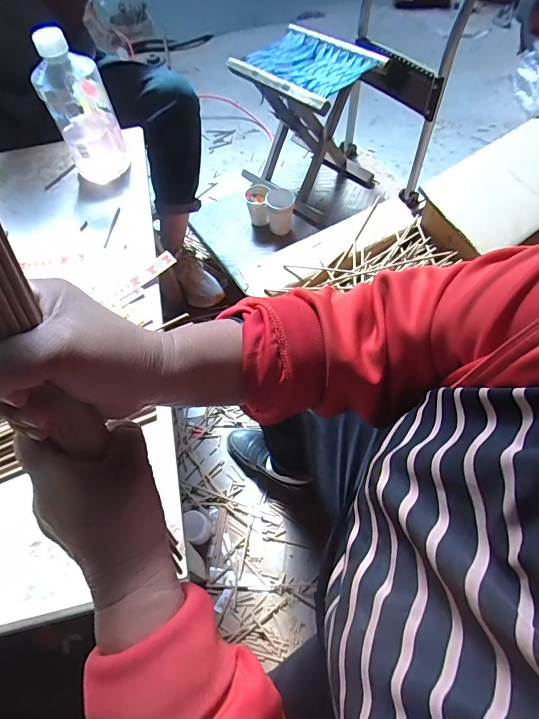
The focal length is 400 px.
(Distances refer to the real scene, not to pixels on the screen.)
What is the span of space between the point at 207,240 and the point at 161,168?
0.680 ft

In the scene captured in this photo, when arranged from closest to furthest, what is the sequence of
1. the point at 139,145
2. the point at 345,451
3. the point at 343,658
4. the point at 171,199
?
the point at 343,658
the point at 345,451
the point at 139,145
the point at 171,199

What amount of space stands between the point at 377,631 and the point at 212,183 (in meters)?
1.367

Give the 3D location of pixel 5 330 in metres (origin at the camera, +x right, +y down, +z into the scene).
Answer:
(-0.122, -0.013, 0.184)

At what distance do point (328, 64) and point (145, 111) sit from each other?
1.463ft

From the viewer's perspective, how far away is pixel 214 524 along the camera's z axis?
2.638 feet

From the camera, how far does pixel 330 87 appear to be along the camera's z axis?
2.816 feet

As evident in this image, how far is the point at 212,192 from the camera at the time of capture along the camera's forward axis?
1.304m

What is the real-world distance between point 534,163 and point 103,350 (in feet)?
2.320

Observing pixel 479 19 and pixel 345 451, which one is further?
pixel 479 19

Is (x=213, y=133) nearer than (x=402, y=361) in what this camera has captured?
No

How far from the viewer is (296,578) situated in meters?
0.741

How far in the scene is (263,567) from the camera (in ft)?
2.485

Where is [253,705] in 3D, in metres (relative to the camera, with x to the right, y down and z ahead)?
(-0.008, 0.185, 0.213)

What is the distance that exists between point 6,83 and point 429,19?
183.4 centimetres

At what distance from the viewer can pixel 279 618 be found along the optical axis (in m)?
0.715

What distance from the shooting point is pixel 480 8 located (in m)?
1.830

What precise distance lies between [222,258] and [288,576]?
2.403ft

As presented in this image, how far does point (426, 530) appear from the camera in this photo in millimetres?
207

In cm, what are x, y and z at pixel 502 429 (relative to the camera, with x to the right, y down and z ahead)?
(11.4, 3.4, 19.4)

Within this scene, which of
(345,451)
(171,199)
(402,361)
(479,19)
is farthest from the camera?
(479,19)

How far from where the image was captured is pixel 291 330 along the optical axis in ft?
0.879

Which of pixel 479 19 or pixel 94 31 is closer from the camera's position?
pixel 94 31
